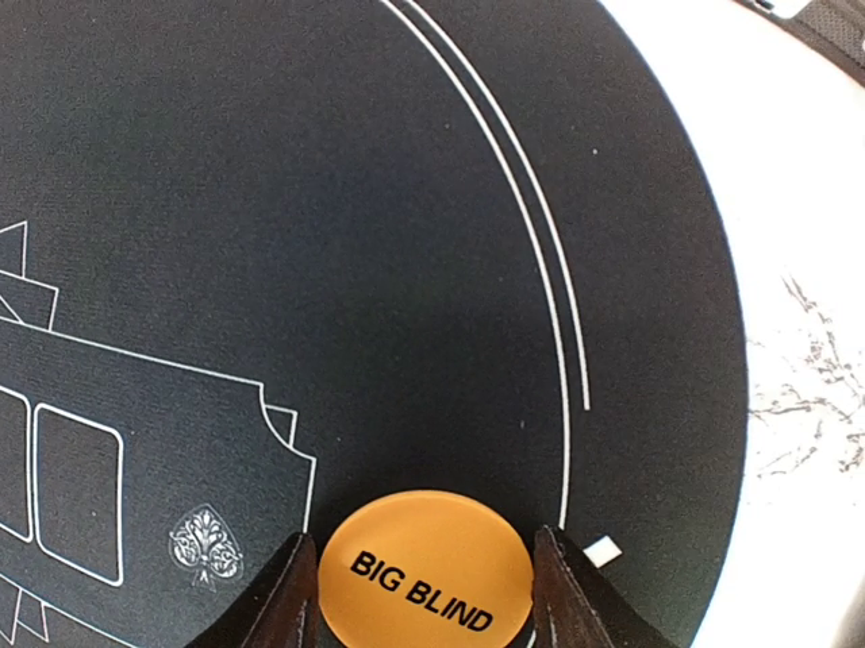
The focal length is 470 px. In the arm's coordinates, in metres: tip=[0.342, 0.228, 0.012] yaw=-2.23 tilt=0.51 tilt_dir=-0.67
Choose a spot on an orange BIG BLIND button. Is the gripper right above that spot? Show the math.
Orange BIG BLIND button: pixel (425, 570)
Spot straight below the gripper: (426, 556)
Error right in the image ≈ 0.000 m
Error up in the image ≈ -0.003 m
Image right, in the arm's axes = (cos(yaw), sin(yaw)) = (cos(-2.23), sin(-2.23)) = (-0.612, -0.790)
Image up, in the arm's axes = (-sin(yaw), cos(yaw)) = (0.790, -0.612)
Move = error right · image right + error up · image up = 0.000 · (-0.612, -0.790) + (-0.003) · (0.790, -0.612) = (-0.002, 0.002) m
Target = tip + move = (0.342, 0.228) + (-0.002, 0.002) = (0.340, 0.230) m
Distance to move = √((-0.002)² + 0.002²) = 0.003 m
Lined up (within 0.02 m)? 0.003 < 0.02, so yes
